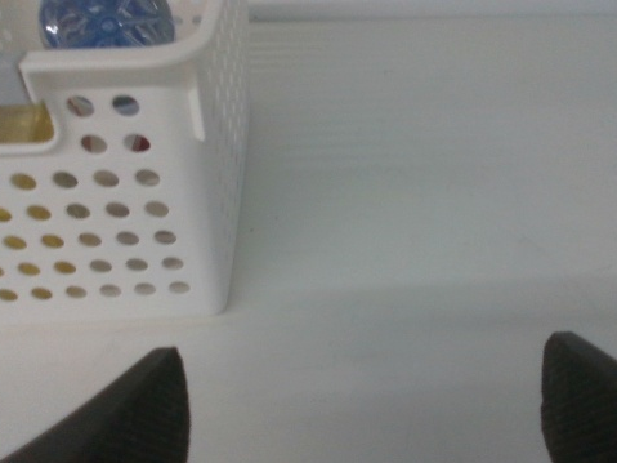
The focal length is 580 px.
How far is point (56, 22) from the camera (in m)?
0.30
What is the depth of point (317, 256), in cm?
31.9
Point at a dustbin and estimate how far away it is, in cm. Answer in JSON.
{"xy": [133, 232], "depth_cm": 23.9}
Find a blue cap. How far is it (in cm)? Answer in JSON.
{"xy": [103, 19], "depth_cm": 29.2}
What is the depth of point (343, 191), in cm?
36.5
